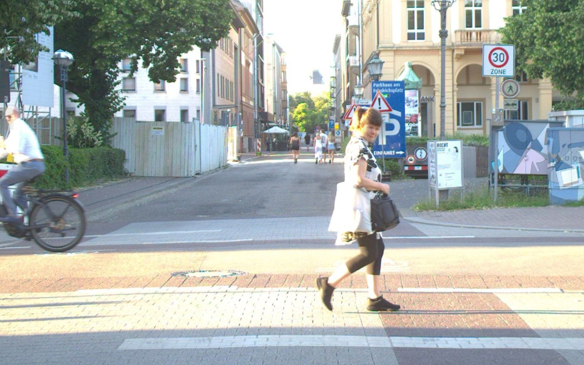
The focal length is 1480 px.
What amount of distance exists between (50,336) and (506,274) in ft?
18.1

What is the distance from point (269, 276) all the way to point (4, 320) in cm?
342

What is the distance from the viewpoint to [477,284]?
1426 cm

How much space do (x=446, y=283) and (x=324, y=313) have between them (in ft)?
8.21

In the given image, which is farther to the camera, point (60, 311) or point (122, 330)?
point (60, 311)

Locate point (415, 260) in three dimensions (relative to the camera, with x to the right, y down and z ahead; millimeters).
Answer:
(1358, 848, 16253)

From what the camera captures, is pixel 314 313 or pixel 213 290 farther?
pixel 213 290

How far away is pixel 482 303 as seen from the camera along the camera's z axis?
12791 millimetres

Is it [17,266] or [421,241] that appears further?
[421,241]

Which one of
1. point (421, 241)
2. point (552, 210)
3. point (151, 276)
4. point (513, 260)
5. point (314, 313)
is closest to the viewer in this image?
point (314, 313)

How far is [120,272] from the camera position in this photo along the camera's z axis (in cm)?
1552

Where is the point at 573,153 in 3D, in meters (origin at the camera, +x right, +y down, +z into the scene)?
(5.09, -0.52, 26.59)

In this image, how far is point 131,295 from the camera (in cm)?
1347

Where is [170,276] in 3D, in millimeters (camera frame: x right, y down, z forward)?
(-1229, 944, 15061)

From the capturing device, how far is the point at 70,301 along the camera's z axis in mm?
13260

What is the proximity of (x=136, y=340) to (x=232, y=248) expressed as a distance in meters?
7.58

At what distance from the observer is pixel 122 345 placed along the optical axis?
34.9ft

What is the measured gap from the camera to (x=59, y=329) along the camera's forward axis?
11.6 metres

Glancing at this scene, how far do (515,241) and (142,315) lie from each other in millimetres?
8144

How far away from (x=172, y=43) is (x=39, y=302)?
143 feet

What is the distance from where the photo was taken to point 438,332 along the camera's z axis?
1113 cm

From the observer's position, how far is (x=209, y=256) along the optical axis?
17047 millimetres

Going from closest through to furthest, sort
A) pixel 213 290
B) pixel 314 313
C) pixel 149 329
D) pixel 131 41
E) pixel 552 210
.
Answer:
pixel 149 329
pixel 314 313
pixel 213 290
pixel 552 210
pixel 131 41
